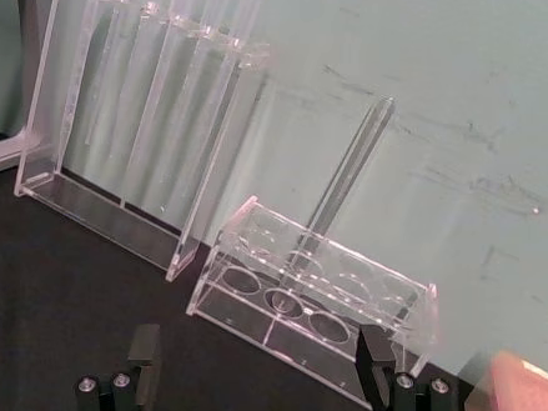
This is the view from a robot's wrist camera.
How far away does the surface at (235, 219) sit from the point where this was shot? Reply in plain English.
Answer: About 34.4 centimetres from the camera.
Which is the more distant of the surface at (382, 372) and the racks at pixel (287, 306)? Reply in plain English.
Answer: The racks at pixel (287, 306) is the farther one.
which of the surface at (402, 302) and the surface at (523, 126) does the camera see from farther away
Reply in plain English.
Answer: It's the surface at (402, 302).
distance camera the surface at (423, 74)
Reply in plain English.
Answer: 34.3 centimetres or so.
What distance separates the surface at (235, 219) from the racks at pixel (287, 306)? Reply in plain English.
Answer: They're about 8.6 centimetres apart.
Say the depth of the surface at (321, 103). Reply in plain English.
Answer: Roughly 37.0 centimetres.
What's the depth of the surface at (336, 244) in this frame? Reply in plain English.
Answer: 39.2 centimetres, roughly.
